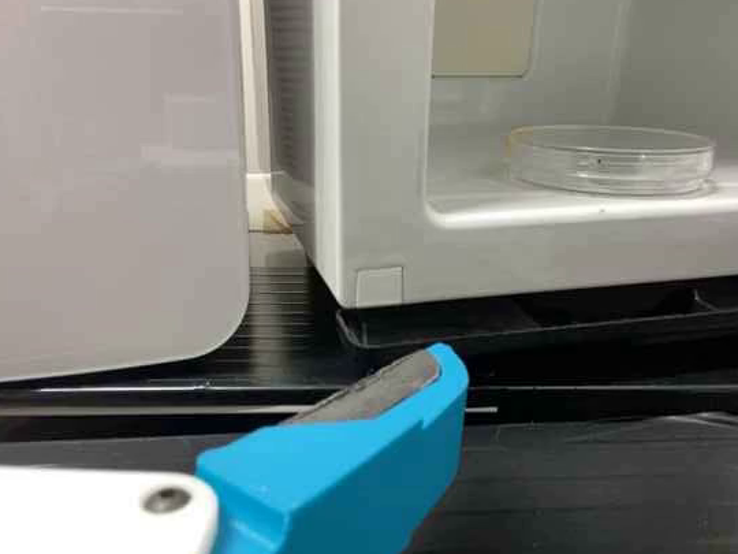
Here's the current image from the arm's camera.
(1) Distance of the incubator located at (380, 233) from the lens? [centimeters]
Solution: 23.4
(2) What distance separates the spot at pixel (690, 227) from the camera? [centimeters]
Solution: 26.3
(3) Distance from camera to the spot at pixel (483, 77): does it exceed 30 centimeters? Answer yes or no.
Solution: Yes.
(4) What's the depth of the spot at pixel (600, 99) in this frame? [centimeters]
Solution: 50.3
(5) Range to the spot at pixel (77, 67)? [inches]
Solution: 7.9
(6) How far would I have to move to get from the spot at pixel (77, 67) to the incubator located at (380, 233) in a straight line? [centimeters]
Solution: 11.6
